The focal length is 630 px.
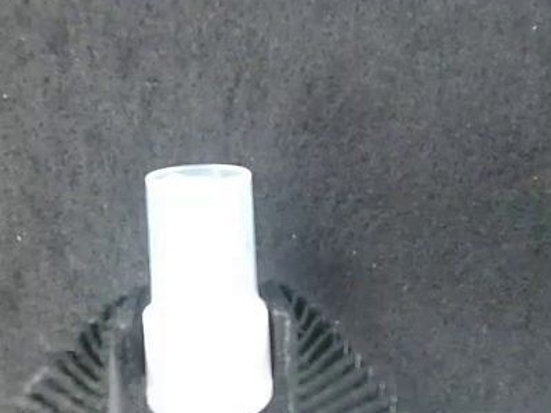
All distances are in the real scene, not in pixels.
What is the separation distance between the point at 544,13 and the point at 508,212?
1.87 inches

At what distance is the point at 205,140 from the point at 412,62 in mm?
53

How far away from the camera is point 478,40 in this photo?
0.501 feet

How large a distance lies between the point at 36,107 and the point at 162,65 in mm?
33

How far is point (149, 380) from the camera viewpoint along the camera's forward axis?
0.115m

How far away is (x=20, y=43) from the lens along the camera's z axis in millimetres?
151

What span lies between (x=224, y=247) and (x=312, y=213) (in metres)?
0.047

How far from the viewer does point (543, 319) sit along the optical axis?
6.23 inches

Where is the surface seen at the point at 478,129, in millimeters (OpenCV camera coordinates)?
(49, -19, 154)

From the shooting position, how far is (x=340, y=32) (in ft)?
0.498

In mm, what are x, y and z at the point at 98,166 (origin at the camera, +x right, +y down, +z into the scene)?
(-44, -10, 153)

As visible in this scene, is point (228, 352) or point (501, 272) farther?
point (501, 272)

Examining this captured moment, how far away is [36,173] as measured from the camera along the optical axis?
6.02 inches

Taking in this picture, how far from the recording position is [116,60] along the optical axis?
0.151 meters

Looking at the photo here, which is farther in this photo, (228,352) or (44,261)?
(44,261)

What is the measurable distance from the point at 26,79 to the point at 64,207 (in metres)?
0.032

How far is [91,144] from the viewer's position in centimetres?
15.3

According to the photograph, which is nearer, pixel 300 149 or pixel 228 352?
pixel 228 352

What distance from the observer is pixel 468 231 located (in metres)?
0.156

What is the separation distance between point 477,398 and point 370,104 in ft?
0.257

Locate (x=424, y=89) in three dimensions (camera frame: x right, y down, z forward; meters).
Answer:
(0.036, -0.028, 0.153)
